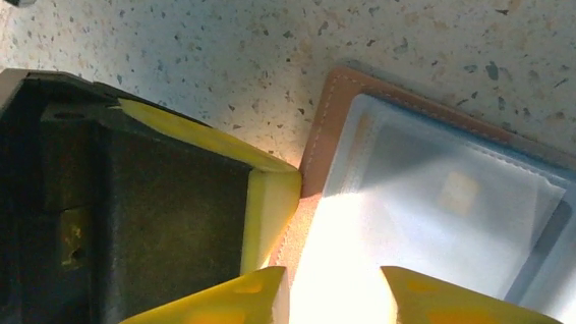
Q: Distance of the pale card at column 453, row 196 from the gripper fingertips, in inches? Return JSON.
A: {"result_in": 1.6}
